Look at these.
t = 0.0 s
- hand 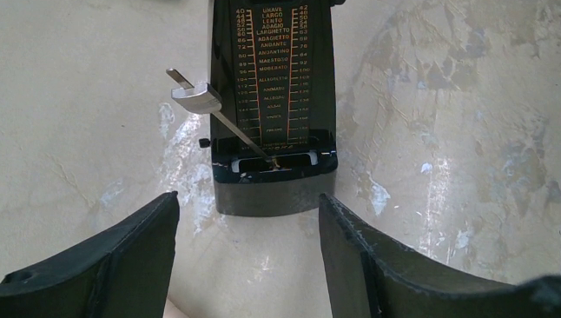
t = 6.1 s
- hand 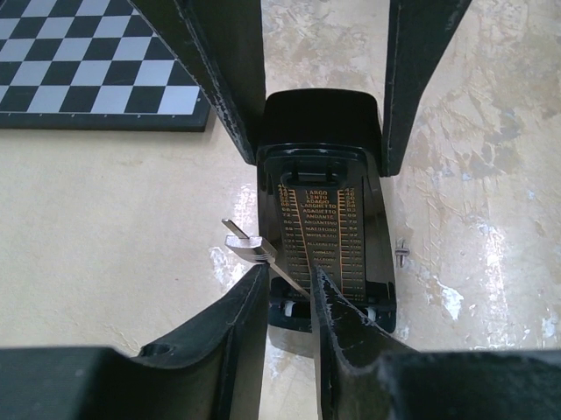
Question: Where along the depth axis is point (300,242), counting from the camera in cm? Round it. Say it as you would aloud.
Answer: sixteen centimetres

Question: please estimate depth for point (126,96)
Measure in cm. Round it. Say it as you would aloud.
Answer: thirty-nine centimetres

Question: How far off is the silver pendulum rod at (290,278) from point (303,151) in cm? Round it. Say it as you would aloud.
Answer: nine centimetres

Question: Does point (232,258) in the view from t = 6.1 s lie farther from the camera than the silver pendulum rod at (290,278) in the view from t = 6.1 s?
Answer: yes

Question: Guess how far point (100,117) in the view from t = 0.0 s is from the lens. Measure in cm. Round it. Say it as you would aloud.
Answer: thirty-one centimetres

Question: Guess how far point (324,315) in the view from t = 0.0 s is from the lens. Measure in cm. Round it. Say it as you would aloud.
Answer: twenty-seven centimetres

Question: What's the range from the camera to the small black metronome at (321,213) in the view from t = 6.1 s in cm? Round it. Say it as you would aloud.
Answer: fourteen centimetres

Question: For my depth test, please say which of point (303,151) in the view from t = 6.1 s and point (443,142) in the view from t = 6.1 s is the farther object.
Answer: point (443,142) in the view from t = 6.1 s

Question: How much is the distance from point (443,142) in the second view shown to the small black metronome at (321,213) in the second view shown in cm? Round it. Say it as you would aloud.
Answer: twenty-four centimetres

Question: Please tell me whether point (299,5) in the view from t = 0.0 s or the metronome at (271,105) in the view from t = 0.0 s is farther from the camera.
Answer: the metronome at (271,105) in the view from t = 0.0 s

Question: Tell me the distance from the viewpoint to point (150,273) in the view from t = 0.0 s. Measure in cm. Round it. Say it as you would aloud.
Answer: eleven centimetres

